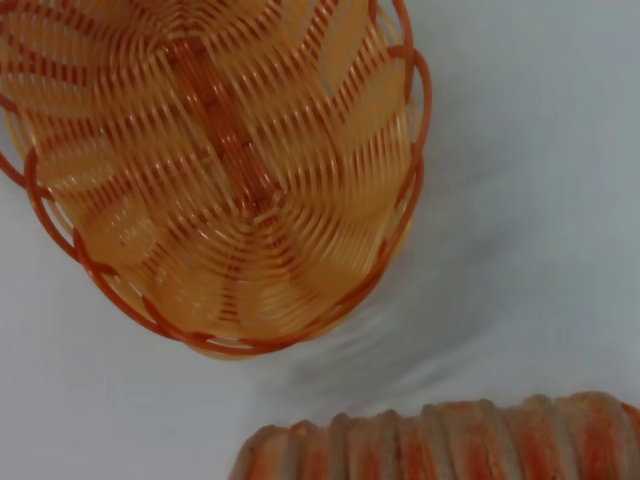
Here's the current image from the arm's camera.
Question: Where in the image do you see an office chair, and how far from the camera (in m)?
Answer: Not in view

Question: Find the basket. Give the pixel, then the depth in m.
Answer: [221, 170], 0.20 m

